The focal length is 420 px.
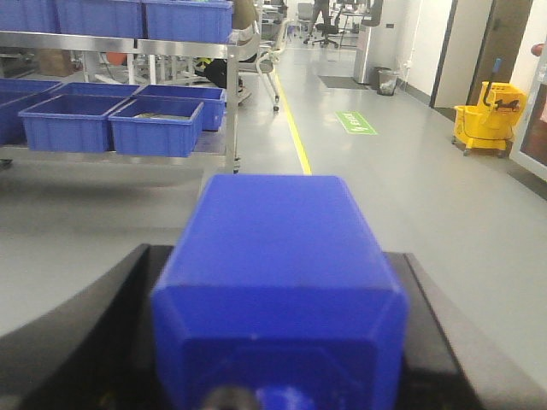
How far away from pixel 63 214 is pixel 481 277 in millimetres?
1949

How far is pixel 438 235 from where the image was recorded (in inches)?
85.49

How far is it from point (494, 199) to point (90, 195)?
7.719 ft

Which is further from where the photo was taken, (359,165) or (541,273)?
(359,165)

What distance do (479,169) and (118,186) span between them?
2.455 meters

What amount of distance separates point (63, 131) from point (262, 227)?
1752 millimetres

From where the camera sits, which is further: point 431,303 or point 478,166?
point 478,166

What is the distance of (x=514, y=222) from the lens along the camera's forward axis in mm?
2313

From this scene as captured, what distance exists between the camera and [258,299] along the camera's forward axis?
7.0 centimetres

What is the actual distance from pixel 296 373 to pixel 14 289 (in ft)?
6.046

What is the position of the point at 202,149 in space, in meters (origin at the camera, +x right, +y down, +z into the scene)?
(-0.261, -0.153, 1.784)

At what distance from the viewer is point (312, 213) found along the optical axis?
0.098 m

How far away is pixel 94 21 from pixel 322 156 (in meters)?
2.003

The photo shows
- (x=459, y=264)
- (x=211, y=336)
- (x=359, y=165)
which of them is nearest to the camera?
(x=211, y=336)

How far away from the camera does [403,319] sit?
71 millimetres

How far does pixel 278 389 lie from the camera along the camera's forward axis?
0.067m

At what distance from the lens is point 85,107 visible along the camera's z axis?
1943 millimetres

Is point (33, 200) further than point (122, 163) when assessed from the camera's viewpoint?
Yes

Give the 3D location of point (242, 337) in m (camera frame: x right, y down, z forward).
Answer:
(-0.003, 0.023, 0.065)

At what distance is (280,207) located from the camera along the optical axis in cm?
10.0

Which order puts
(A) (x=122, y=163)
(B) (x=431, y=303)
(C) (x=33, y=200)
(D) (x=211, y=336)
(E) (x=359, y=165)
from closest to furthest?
(D) (x=211, y=336) → (B) (x=431, y=303) → (A) (x=122, y=163) → (C) (x=33, y=200) → (E) (x=359, y=165)

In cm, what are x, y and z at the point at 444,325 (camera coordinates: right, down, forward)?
(3.5, 2.7, 8.1)

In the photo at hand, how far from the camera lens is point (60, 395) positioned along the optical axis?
0.203ft
